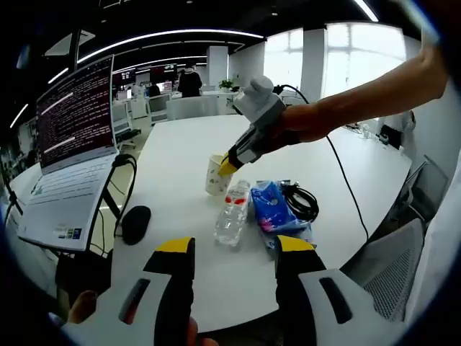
- Counting objects from the left edge of the photo, would the black mouse @ (135,223) be counted before the white paper cup @ (217,185)?
- Yes
- To crop this photo so the black mouse @ (135,223) is cut out but the small plastic bottle @ (231,220) stays in, which side should be trimmed: right or left?
- Left
